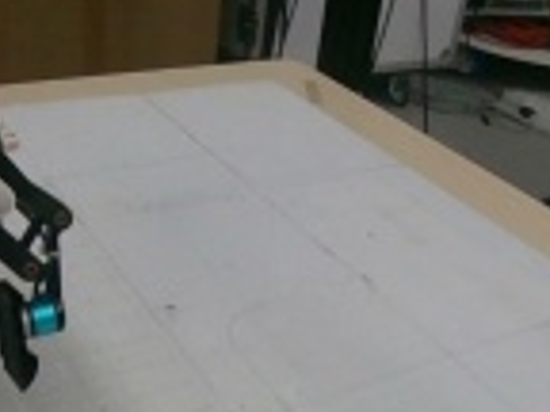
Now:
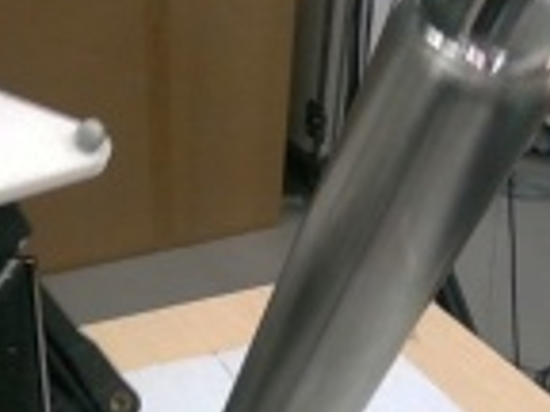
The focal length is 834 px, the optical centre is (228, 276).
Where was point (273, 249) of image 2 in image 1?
hidden
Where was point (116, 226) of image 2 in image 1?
hidden
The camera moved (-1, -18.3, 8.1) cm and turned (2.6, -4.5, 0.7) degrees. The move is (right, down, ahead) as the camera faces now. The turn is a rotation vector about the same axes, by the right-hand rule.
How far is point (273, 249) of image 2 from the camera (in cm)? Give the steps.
Match in image 1: hidden, so can't triangulate
Estimated depth: about 220.5 cm
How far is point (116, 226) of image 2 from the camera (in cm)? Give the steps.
Match in image 1: hidden, so can't triangulate
Estimated depth: about 205.5 cm
